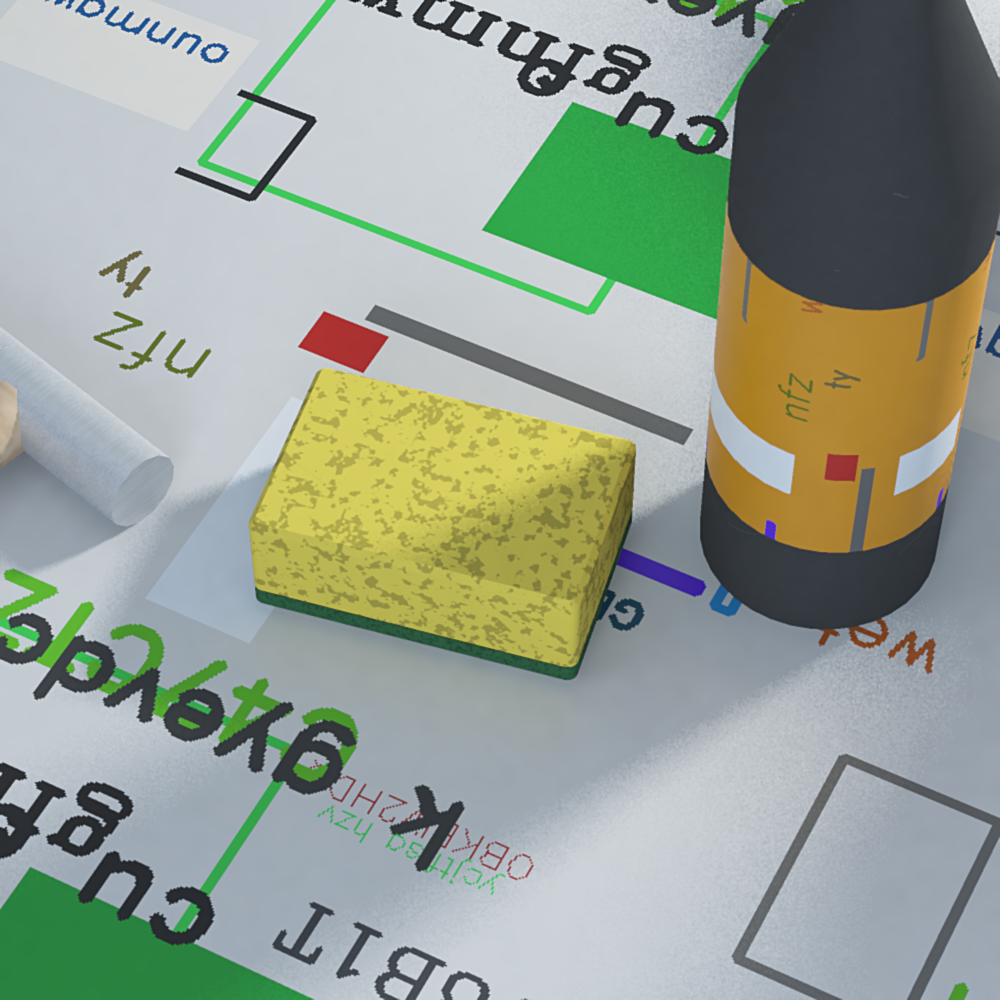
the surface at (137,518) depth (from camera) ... 0.991 m
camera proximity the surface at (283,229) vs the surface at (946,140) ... the surface at (946,140)
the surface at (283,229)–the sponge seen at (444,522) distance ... 0.174 m
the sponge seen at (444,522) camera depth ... 0.943 m
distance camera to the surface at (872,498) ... 0.916 m
